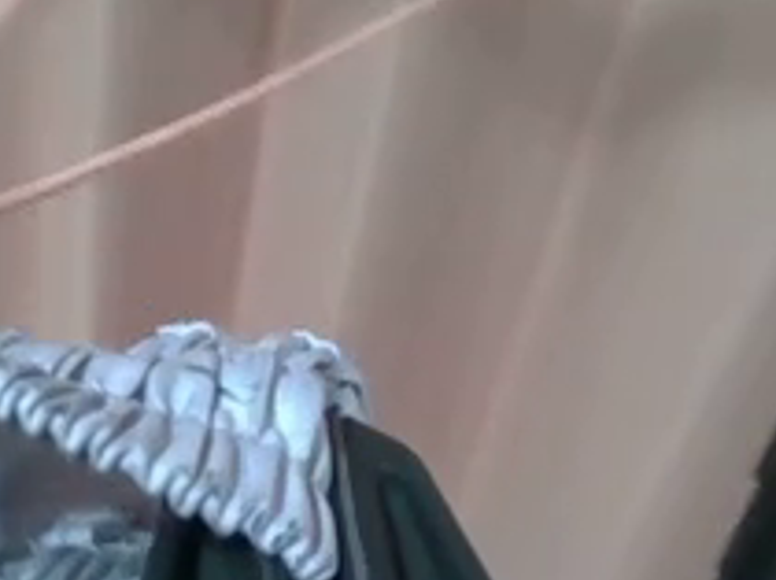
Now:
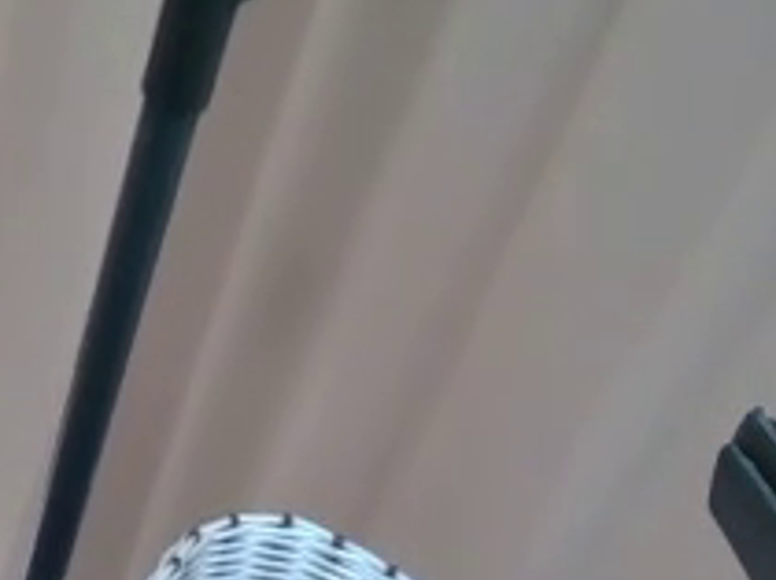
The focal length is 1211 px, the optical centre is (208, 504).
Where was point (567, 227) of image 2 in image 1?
out of view
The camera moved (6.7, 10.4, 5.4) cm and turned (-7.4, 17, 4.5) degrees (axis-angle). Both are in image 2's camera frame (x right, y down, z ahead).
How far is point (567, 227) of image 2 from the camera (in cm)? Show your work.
Match in image 1: out of view, so can't triangulate
Depth by eye ~ 81.8 cm
